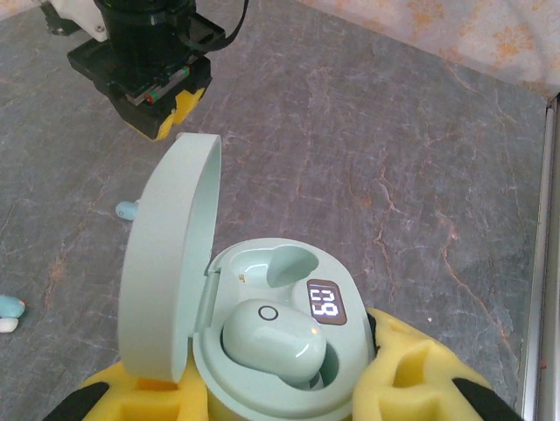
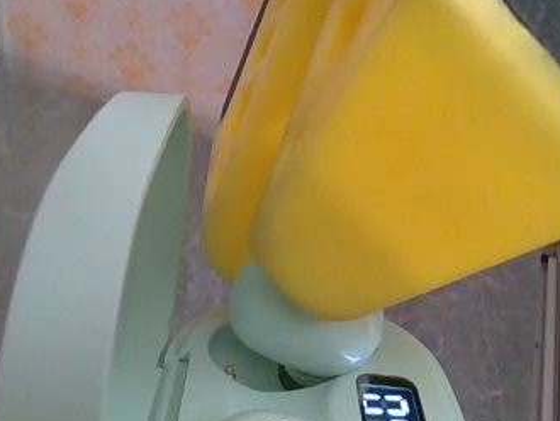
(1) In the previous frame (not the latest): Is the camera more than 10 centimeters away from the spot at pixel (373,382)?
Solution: no
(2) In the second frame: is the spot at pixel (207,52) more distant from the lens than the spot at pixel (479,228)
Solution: yes
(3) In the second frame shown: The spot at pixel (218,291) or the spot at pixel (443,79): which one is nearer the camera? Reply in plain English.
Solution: Comparing the spot at pixel (218,291) with the spot at pixel (443,79), the nearer to the camera is the spot at pixel (443,79).
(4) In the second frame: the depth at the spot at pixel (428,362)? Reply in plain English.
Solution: The spot at pixel (428,362) lies at roughly 9 centimeters from the camera.
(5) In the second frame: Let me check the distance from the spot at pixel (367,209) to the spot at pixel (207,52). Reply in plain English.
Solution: A string stretched from the spot at pixel (367,209) to the spot at pixel (207,52) would measure 72 centimeters.
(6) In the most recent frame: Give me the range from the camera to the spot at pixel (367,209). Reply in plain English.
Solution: The spot at pixel (367,209) has a depth from the camera of 7 centimeters.
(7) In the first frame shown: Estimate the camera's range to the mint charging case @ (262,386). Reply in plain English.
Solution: The camera is separated from the mint charging case @ (262,386) by 6 centimeters.
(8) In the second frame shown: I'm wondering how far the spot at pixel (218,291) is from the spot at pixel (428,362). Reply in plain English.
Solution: Taking depth into account, the spot at pixel (428,362) and the spot at pixel (218,291) are 47 centimeters apart.
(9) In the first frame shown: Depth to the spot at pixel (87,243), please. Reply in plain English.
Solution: The picture puts the spot at pixel (87,243) at a depth of 29 centimeters.
